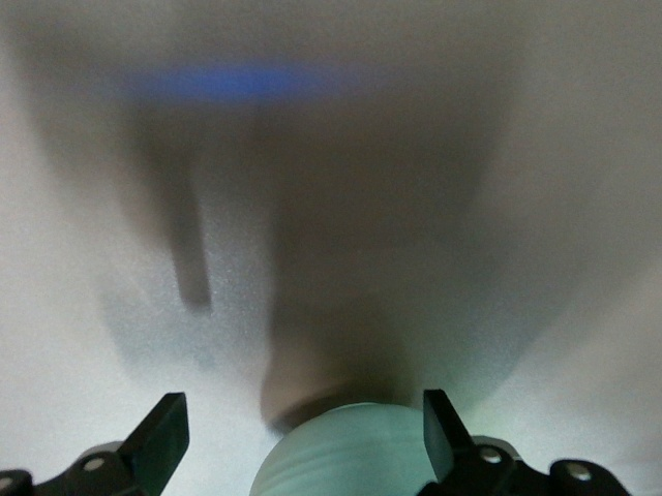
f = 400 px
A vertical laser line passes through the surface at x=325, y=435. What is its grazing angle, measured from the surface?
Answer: ~23°.
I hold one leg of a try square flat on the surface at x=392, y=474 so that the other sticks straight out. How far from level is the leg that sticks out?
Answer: ~10°.
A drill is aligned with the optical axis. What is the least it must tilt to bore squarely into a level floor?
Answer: ~42°.
